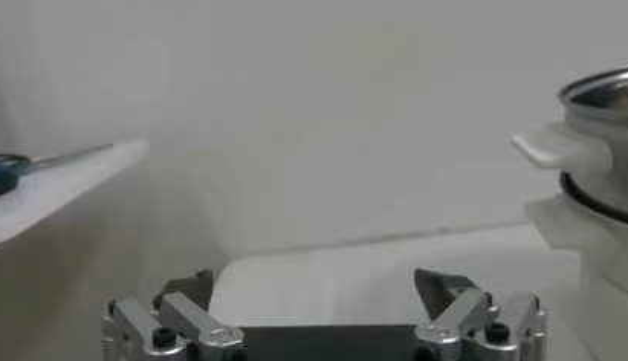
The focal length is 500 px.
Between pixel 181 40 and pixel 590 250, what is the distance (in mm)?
561

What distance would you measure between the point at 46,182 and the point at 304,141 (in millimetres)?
348

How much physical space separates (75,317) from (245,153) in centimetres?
42.2

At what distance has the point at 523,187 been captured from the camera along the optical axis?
27.69 inches

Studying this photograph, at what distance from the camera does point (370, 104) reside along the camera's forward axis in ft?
2.270

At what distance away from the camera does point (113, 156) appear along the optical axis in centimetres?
58.1

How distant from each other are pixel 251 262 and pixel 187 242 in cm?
11.3

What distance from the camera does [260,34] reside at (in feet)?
2.229

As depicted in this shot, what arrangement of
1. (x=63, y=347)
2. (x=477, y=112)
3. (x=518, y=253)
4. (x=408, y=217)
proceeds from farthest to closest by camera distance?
1. (x=63, y=347)
2. (x=408, y=217)
3. (x=477, y=112)
4. (x=518, y=253)

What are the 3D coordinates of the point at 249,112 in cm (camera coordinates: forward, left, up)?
(71.1, 9.2, 9.7)

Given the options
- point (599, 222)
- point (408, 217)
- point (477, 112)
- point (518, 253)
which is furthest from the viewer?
point (408, 217)

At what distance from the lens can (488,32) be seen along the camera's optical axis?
651mm

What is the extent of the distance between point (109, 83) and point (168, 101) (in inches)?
3.72

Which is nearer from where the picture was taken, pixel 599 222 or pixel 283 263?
pixel 599 222

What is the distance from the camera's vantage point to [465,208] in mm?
720

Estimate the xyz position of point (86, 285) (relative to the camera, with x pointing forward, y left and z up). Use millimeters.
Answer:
(820, 378, -173)

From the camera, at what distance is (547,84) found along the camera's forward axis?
0.663 metres

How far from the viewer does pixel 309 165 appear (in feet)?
2.377

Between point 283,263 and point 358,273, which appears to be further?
point 283,263

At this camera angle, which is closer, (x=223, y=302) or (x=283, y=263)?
(x=223, y=302)

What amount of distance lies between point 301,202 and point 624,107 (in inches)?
16.56

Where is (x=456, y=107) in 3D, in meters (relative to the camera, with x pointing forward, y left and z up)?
(0.682, -0.191, 0.098)

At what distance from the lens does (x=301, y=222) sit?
0.750 m
